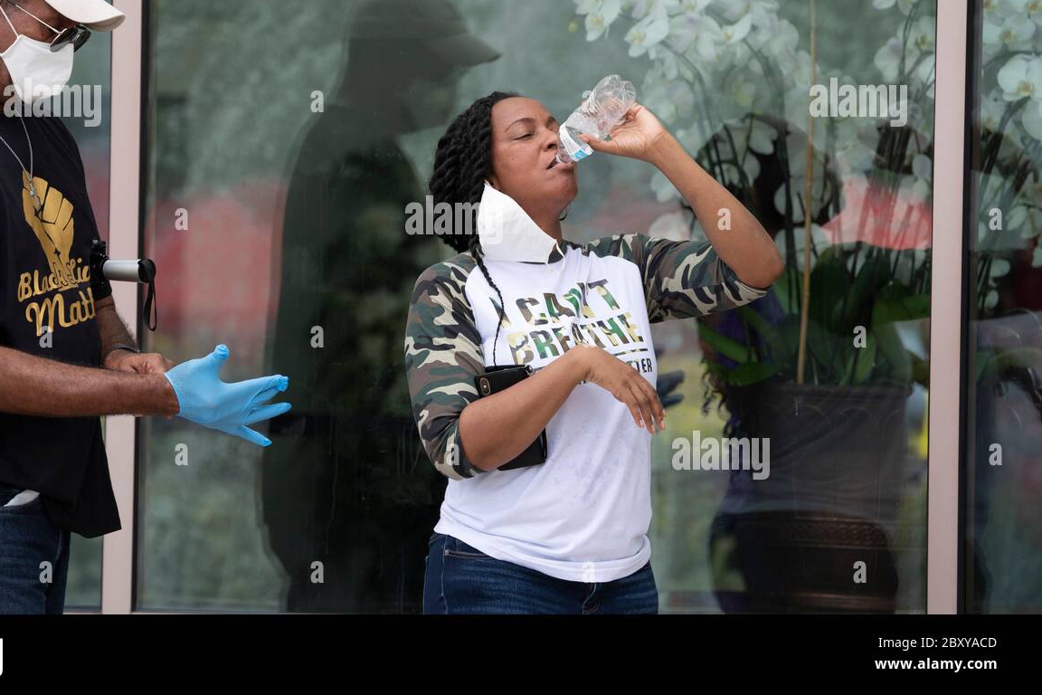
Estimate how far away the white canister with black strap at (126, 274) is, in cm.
238.3
